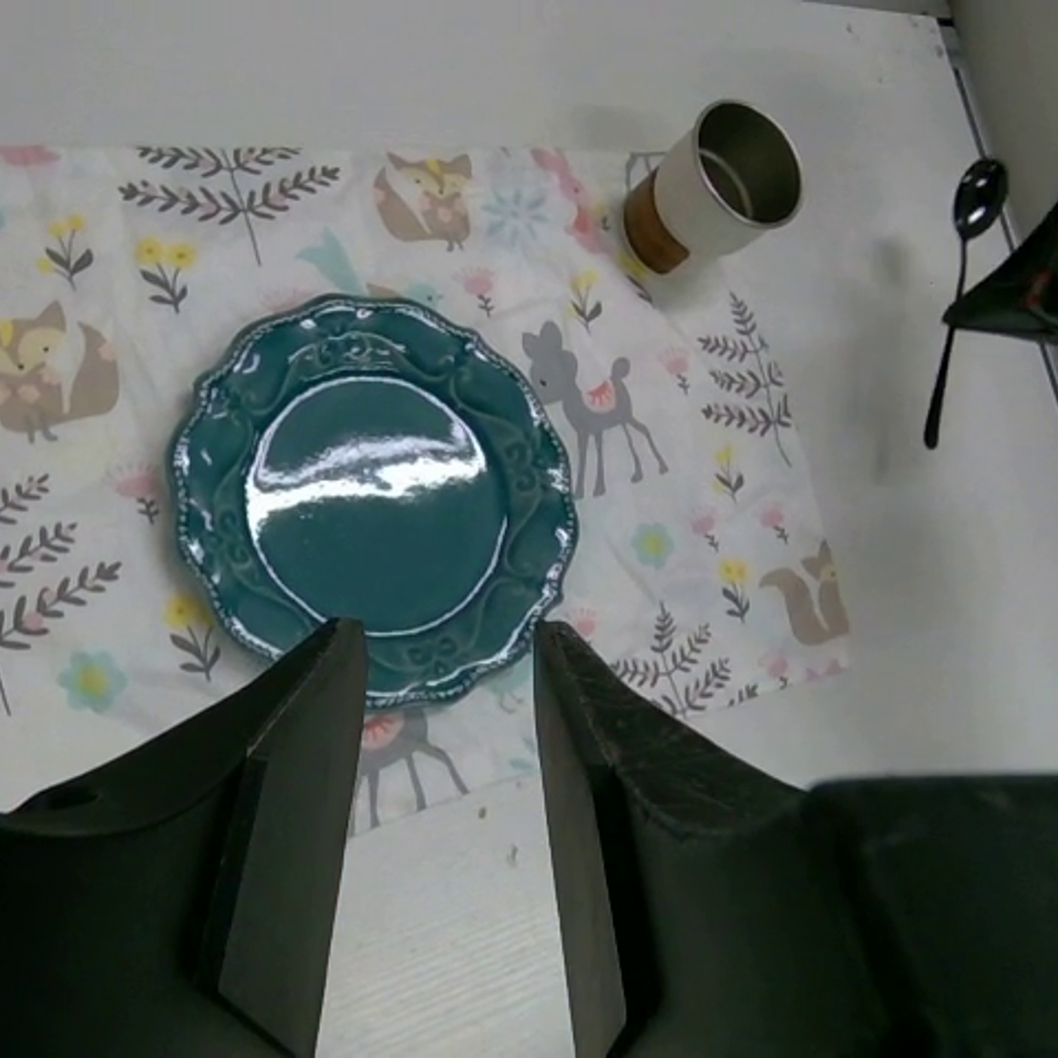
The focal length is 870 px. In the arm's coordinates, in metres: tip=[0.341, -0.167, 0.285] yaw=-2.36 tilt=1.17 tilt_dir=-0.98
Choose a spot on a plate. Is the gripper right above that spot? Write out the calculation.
Plate: pixel (373, 508)
Spot straight below the gripper: (228, 711)
Error right in the image ≈ 0.063 m
Error up in the image ≈ 0.099 m
Image right, in the arm's axes = (cos(yaw), sin(yaw)) = (cos(-2.36), sin(-2.36)) = (-0.710, -0.704)
Image up, in the arm's axes = (-sin(yaw), cos(yaw)) = (0.704, -0.710)
Move = error right × image right + error up × image up = 0.063 × (-0.710, -0.704) + 0.099 × (0.704, -0.710) = (0.025, -0.115) m
New position = tip + move = (0.341, -0.167) + (0.025, -0.115) = (0.366, -0.282) m
Distance to move = √(0.025² + (-0.115)²) = 0.118 m
Lined up (within 0.02 m)? 0.118 ≥ 0.02, so no
